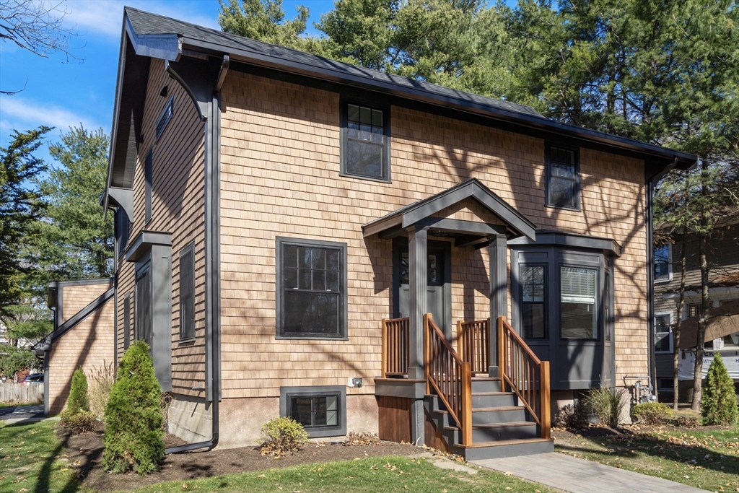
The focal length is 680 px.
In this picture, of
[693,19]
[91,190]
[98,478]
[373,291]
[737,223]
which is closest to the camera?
[98,478]

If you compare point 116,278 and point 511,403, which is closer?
point 511,403

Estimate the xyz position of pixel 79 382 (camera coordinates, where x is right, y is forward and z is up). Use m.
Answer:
(-6.20, 14.48, -2.91)

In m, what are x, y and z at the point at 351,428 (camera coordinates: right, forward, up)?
(-0.29, 10.67, -2.86)

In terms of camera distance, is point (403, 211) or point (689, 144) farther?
point (689, 144)

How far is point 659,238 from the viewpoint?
20938 mm

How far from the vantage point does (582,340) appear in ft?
41.9

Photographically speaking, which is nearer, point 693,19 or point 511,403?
point 511,403

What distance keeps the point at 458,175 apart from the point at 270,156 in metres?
3.73

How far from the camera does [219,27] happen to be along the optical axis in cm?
3459

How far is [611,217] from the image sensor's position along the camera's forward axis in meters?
14.5

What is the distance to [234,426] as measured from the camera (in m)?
9.76

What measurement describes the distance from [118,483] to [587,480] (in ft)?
17.7

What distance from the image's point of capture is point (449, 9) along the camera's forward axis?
99.9ft

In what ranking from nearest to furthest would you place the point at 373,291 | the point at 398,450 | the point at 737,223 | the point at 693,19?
the point at 398,450 → the point at 373,291 → the point at 693,19 → the point at 737,223

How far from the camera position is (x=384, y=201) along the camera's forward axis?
38.1ft

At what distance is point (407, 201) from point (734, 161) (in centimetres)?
1027

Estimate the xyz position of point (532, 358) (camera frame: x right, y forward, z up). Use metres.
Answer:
(2.42, 10.07, -1.66)

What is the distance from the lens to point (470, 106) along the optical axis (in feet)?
39.0

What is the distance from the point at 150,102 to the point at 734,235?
1832 centimetres

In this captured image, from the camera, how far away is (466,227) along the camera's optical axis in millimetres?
10680

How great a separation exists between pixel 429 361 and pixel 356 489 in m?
3.16

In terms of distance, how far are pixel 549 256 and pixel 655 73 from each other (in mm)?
9791
